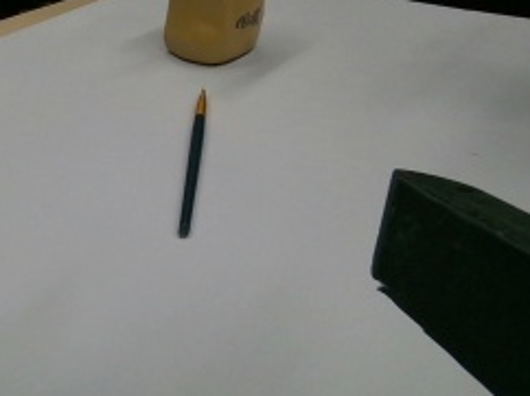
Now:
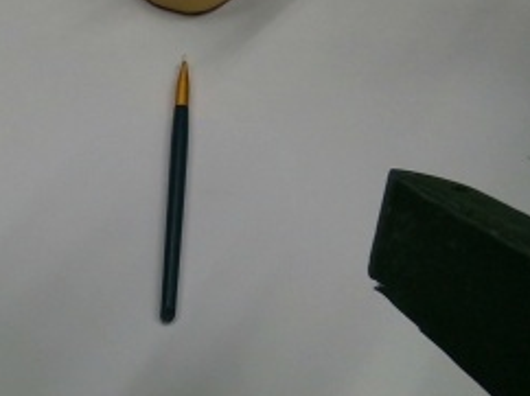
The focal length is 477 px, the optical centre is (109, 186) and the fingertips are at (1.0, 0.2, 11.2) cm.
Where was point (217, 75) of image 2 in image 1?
[231, 107]
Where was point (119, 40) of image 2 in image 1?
[154, 81]
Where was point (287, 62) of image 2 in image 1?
[286, 95]
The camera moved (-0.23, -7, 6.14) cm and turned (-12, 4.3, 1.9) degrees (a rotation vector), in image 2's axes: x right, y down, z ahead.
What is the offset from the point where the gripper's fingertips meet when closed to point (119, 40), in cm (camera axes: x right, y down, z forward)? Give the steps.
In image 1: (154, 81)
Lens distortion: small
Without the rotation = (154, 81) rotated by (12, -4.3, -1.9) degrees = (114, -31)
Disparity in y = -31 − 40 = -71 px
Pixels from centre = -31 − 186 = -217 px
Depth = (focal length × move down − pixels from centre × move ahead) / disparity = (477 × (-7) − (-217) × 6.14) / (-71) = (-3339 − (-1332.38)) / (-71) = -2006.62 / (-71) = 28.3 cm
Right of the camera = (x − centre x) × depth / focal length = (119 − 109) × 28.3 / 477 = 0.6 cm
Down from the camera = (y − centre y) × depth / focal length = (40 − 186) × 28.3 / 477 = -8.7 cm
From the fingertips = (right, down, depth) − fingertips = (0.6, -8.7, 28.3) − (1.0, 0.2, 11.2) = (-0.4, -8.9, 17.1) cm
Between the fingers? no
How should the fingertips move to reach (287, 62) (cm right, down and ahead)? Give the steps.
In image 1: (286, 95)
Lens distortion: small
Without the rotation = (286, 95) rotated by (12, -4.3, -1.9) degrees = (251, -16)
Disparity in y = -16 − 62 = -78 px
Pixels from centre = -16 − 186 = -202 px
Depth = (focal length × move down − pixels from centre × move ahead) / disparity = (477 × (-7) − (-202) × 6.14) / (-78) = (-3339 − (-1240.28)) / (-78) = -2098.72 / (-78) = 26.9 cm
Right of the camera = (x − centre x) × depth / focal length = (287 − 109) × 26.9 / 477 = 10.0 cm
Down from the camera = (y − centre y) × depth / focal length = (62 − 186) × 26.9 / 477 = -7.0 cm
From the fingertips = (right, down, depth) − fingertips = (10.0, -7.0, 26.9) − (1.0, 0.2, 11.2) = (9.0, -7.2, 15.7) cm
Between the fingers? no
